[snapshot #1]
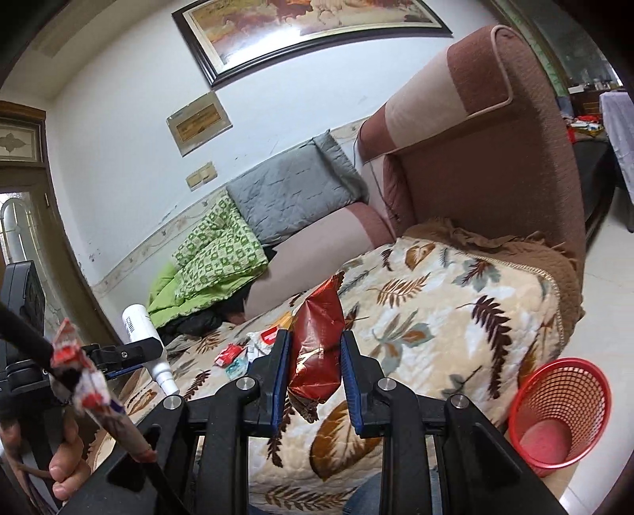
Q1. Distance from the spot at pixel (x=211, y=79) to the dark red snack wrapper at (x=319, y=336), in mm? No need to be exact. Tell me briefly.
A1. I'd say 1553 mm.

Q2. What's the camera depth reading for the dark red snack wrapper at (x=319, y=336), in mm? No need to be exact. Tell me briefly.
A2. Maybe 113 mm.

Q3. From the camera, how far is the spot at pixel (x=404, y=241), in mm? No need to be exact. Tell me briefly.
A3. 871 mm, roughly.

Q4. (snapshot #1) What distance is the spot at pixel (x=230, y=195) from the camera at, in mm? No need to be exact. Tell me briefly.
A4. 1085 mm from the camera.

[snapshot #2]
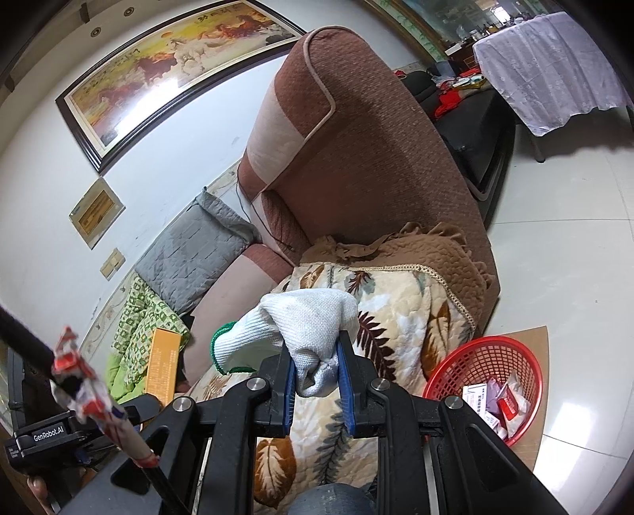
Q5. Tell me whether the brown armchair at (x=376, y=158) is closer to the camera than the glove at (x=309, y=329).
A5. no

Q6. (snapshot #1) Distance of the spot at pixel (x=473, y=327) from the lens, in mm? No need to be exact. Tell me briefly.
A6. It's about 340 mm away.

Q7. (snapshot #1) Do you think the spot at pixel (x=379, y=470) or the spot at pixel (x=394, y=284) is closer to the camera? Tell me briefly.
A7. I'd say the spot at pixel (x=379, y=470).

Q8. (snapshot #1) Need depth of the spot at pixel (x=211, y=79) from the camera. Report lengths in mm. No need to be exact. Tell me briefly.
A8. That's 973 mm.

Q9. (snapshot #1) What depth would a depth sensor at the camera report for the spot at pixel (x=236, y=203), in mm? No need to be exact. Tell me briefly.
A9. Looks like 1073 mm.

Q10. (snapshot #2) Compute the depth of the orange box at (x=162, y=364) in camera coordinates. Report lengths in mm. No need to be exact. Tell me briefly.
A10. It's roughly 155 mm from the lens.

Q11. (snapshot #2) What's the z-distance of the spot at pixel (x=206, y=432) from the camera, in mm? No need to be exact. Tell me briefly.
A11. Close to 64 mm.

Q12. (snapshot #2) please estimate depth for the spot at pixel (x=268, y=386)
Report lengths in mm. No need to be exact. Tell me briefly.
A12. Looks like 79 mm.

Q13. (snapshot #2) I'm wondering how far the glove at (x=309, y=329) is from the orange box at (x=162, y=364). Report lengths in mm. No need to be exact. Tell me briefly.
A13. Just about 137 mm.

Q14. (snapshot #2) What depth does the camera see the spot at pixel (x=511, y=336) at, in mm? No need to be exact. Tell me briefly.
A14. About 423 mm.

